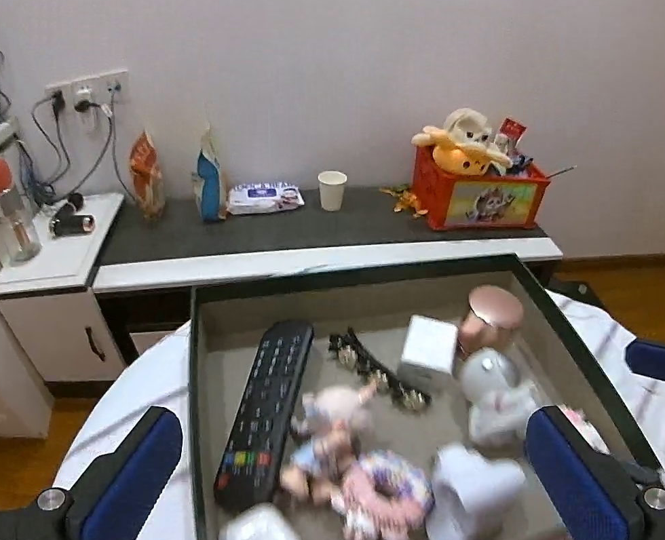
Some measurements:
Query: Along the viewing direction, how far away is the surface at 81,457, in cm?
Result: 24.3
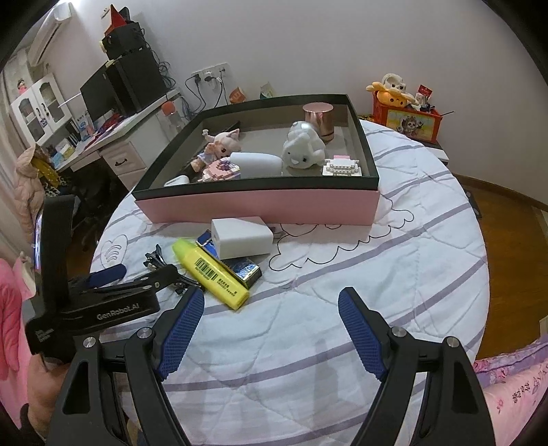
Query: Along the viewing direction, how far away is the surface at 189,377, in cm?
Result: 14.0
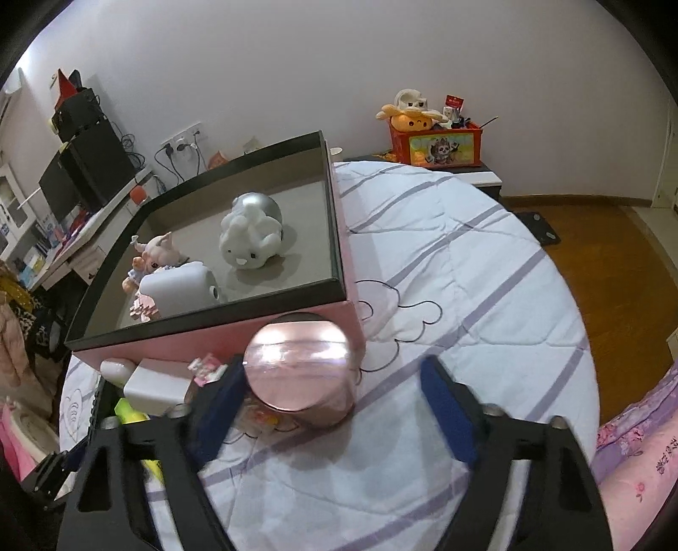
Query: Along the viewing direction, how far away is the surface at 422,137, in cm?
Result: 74.7
